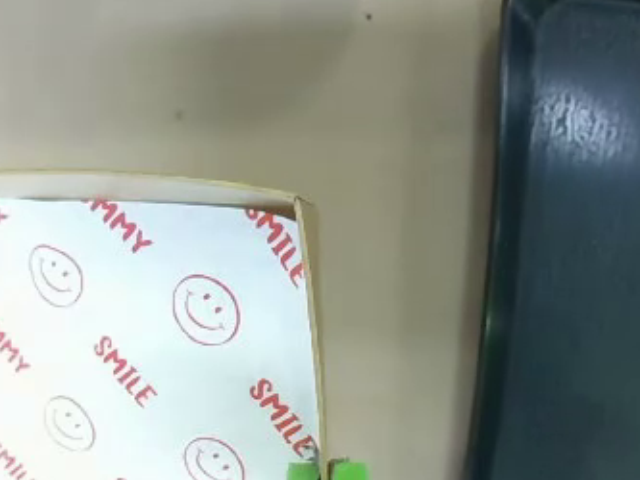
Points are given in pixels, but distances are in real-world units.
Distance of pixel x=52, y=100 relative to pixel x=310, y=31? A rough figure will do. 13 cm.
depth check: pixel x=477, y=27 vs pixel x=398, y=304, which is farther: Pixel x=398, y=304.
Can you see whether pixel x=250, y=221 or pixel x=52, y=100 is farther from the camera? Pixel x=52, y=100.
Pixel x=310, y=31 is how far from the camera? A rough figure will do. 31 cm.
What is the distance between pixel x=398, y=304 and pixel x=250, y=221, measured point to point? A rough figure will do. 21 cm.
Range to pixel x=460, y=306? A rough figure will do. 34 cm.
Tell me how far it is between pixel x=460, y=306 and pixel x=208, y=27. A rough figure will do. 18 cm.
